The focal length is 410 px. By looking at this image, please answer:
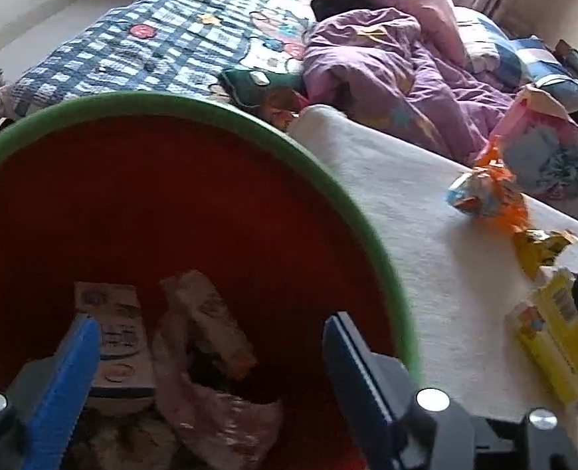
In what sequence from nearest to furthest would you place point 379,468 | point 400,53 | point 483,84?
point 379,468
point 400,53
point 483,84

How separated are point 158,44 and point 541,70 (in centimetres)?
185.3

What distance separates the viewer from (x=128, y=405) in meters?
0.238

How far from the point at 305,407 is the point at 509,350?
16.7 cm

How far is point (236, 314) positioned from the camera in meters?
0.307

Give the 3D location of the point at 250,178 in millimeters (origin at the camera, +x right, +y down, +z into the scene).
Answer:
(-22, -34, 242)

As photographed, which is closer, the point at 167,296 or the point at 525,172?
the point at 167,296

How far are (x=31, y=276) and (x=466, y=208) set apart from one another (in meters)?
0.341

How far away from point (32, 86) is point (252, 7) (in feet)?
3.149

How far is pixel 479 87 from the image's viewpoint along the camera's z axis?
55.38 inches

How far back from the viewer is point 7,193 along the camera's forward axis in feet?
0.553

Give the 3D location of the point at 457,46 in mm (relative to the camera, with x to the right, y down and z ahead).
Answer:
(718, -740, 1446)

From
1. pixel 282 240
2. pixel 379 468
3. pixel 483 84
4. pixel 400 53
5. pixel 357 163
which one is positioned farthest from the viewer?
pixel 483 84

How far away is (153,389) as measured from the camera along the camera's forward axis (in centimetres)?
24.1

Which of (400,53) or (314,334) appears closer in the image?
(314,334)

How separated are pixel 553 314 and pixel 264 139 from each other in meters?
0.263

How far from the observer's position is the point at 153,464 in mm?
232

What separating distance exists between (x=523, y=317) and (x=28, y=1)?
2.173 meters

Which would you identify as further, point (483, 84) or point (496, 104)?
point (483, 84)

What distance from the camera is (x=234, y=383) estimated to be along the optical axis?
11.44 inches

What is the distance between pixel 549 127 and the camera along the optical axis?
2.523 feet

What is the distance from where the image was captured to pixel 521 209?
0.372 meters

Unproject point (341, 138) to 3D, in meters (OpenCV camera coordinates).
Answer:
(0.047, -0.083, 0.350)
